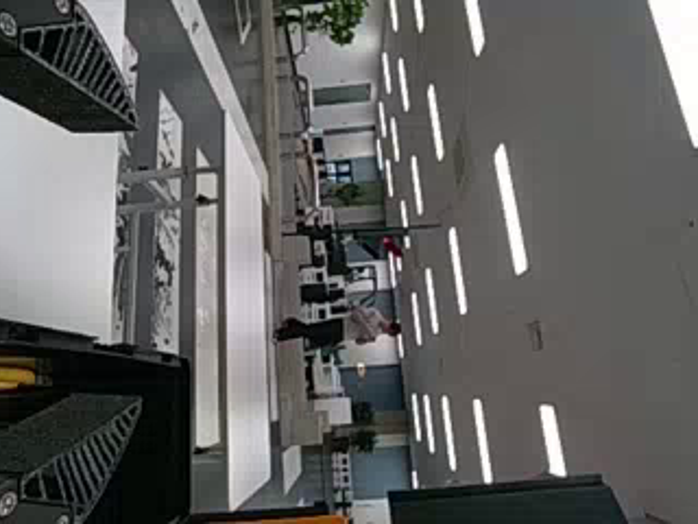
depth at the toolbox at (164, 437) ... 0.52 metres.
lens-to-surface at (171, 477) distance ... 0.51 metres.
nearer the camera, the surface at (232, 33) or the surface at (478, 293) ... The surface at (232, 33).
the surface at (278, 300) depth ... 6.72 metres.
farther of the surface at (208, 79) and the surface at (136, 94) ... The surface at (208, 79).
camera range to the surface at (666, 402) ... 2.64 metres.
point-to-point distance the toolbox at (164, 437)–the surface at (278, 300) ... 6.27 metres.
